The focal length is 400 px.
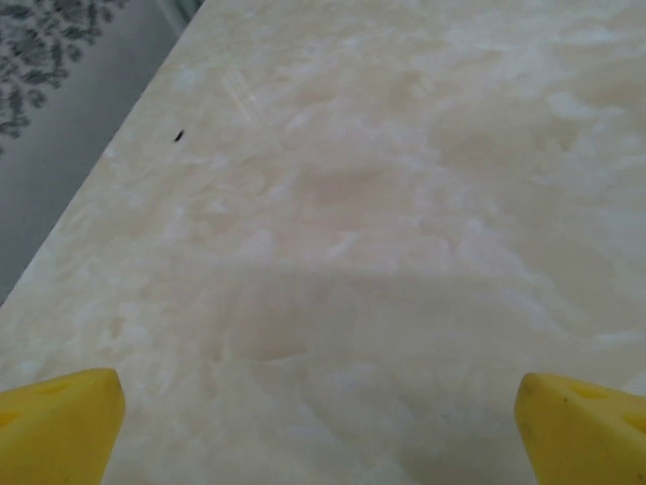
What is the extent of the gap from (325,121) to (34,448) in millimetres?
231

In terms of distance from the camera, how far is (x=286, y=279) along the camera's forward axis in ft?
0.676

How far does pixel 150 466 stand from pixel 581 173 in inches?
9.41

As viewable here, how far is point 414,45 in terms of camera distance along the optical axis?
272 millimetres

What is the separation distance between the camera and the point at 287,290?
0.663 feet

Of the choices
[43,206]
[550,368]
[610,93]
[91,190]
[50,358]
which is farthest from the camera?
[43,206]

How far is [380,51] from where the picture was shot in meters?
0.281

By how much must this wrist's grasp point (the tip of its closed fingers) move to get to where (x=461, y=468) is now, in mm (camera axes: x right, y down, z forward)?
(51, 45, 46)

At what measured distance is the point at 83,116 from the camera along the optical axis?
0.364 metres

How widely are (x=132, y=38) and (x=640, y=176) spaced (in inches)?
17.77

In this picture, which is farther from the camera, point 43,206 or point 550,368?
point 43,206

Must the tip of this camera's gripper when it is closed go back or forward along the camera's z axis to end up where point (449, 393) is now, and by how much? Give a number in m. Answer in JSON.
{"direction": "forward", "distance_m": 0.060}

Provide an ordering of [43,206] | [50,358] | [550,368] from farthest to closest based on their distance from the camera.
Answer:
[43,206] → [50,358] → [550,368]

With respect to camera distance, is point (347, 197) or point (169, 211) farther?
point (169, 211)

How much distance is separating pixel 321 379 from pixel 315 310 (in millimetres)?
33

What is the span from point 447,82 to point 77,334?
0.890 feet

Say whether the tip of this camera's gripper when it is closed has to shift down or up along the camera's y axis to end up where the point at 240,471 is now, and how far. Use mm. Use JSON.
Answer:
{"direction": "down", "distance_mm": 60}

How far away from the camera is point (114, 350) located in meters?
0.219

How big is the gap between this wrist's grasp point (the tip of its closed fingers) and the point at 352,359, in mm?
82

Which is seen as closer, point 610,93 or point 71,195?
point 610,93

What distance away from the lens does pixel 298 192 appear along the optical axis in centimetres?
23.5

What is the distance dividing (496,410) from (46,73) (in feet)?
1.362

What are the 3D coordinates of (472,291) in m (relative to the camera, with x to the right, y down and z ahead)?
(0.068, 0.020, 0.171)

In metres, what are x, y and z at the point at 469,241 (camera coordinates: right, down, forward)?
(0.071, -0.002, 0.183)

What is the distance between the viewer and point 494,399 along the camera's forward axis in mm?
147

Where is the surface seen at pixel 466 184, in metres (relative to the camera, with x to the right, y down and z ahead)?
(0.076, -0.031, 0.200)

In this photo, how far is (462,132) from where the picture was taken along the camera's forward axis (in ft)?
0.714
